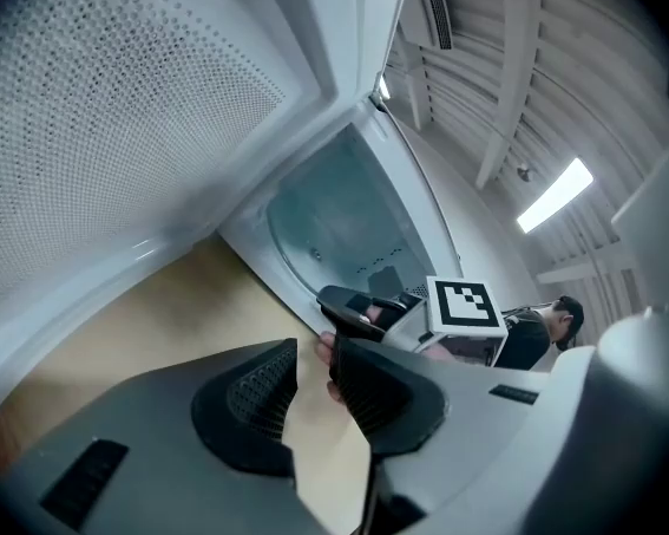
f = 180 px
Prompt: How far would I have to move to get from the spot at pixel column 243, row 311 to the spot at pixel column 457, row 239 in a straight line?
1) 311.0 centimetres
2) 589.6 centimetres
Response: 1

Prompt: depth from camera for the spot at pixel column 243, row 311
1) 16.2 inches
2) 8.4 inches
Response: 2

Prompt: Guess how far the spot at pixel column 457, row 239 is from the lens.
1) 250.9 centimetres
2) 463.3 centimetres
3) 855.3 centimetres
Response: 1

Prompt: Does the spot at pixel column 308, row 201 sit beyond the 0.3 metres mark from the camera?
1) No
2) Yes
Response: 2

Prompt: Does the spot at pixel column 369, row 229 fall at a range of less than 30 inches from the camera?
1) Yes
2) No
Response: 1

